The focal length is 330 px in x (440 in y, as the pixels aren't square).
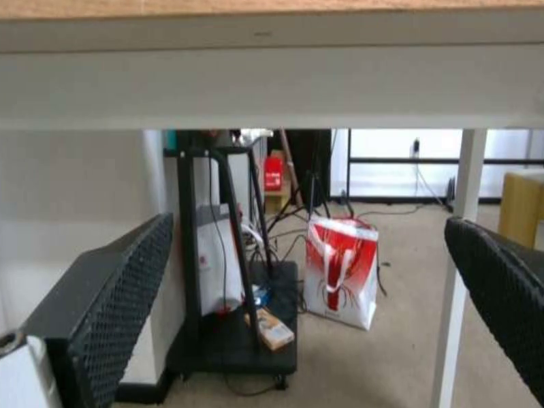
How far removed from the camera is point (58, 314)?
0.070 m

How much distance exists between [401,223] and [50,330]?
268.7 cm

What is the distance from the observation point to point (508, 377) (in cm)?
111.0

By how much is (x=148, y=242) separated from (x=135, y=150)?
882 mm

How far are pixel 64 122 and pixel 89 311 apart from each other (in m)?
0.275

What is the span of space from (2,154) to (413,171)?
9.413 ft

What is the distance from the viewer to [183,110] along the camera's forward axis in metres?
0.275

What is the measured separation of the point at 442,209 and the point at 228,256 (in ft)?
7.659

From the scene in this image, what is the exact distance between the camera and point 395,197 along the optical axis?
3.028 meters

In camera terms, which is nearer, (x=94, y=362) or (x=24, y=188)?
(x=94, y=362)

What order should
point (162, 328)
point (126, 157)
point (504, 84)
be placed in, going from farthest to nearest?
point (162, 328) > point (126, 157) > point (504, 84)

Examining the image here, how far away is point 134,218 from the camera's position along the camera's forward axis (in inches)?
36.85

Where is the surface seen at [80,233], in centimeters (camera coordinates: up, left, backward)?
(-6.4, 55.2, -96.1)

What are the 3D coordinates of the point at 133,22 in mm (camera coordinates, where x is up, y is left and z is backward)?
(72, 73, -178)

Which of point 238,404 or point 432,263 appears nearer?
point 238,404

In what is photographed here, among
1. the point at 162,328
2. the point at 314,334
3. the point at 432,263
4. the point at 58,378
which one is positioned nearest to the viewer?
the point at 58,378

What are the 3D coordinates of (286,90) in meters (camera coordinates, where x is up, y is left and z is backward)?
(0.066, -0.011, -0.259)

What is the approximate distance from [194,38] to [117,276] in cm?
15.8

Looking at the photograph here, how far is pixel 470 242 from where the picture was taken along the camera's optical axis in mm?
106

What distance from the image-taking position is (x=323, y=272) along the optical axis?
1.383 meters

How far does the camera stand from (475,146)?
0.707 m

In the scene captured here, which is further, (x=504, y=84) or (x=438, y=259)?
(x=438, y=259)

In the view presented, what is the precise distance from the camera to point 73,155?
91.8 centimetres
